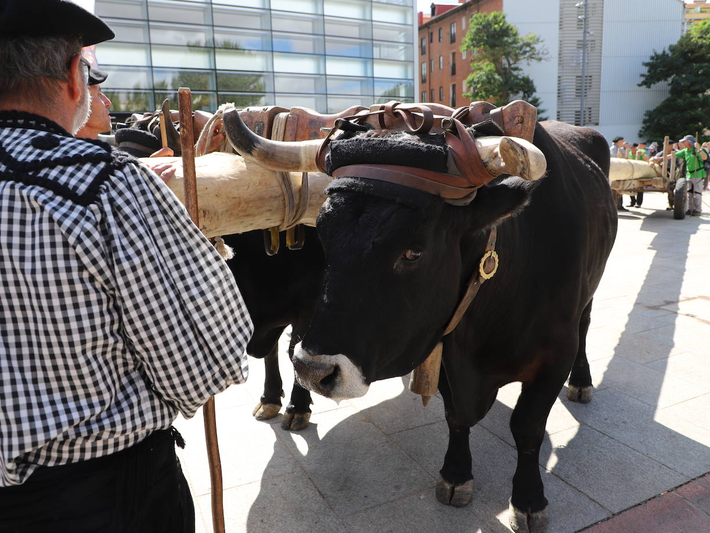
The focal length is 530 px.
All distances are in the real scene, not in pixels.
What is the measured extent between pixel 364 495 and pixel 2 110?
2.41m

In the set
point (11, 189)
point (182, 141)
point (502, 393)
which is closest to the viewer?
point (11, 189)

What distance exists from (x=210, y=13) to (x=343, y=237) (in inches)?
939

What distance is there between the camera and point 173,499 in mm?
1381

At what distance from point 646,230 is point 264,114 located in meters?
10.6

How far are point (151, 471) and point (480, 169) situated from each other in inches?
55.1

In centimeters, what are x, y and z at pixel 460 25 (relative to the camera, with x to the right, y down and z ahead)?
(926, -2111, 4659)

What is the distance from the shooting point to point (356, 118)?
90.2 inches

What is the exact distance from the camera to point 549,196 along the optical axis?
8.57 feet

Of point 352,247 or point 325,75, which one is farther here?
point 325,75

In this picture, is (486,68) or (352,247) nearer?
(352,247)

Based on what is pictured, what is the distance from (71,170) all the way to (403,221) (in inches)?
41.8

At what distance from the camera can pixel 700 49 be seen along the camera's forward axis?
37.5m

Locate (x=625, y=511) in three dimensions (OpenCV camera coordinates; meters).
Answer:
(1.32, 1.19, 2.62)

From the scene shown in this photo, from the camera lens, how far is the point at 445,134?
2.02 m

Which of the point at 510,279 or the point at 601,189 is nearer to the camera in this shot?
the point at 510,279

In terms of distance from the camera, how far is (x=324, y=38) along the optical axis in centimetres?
2433

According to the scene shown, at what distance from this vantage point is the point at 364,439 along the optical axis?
3342 mm

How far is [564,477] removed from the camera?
115 inches

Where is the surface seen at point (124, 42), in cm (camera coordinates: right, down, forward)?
(-908, -879, 2051)

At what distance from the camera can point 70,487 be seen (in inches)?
45.8

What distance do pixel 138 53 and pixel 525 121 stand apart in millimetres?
22125

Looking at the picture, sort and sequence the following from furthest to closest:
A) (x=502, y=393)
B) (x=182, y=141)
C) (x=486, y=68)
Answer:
1. (x=486, y=68)
2. (x=502, y=393)
3. (x=182, y=141)
